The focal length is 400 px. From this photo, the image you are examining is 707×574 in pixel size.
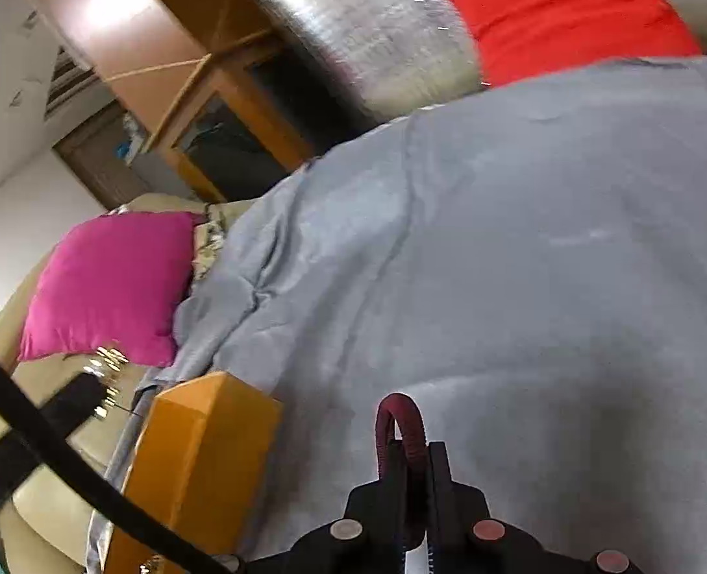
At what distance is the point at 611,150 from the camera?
31.1cm

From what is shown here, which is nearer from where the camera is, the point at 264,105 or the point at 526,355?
the point at 526,355

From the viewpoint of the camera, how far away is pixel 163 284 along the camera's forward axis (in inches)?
28.27

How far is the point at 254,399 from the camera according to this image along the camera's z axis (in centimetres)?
30.2

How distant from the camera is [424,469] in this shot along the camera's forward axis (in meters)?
0.10

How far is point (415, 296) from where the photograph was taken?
348 mm

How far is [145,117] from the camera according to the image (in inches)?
39.25

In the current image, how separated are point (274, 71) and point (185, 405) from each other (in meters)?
0.84

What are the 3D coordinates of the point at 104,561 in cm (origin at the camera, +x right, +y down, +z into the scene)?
(-29.0, 27.7, 29.5)

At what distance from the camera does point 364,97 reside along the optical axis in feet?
3.21

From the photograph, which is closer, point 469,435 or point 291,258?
point 469,435

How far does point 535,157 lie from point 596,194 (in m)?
0.13

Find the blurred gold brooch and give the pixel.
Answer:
(105, 360)

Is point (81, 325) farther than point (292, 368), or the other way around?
point (81, 325)

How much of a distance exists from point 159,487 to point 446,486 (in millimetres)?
423

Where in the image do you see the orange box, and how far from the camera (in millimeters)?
(196, 474), 245 millimeters

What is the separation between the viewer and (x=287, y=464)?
29.4 cm

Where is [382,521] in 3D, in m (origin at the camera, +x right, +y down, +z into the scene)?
(0.005, 0.051, 0.076)

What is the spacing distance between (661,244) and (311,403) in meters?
0.30
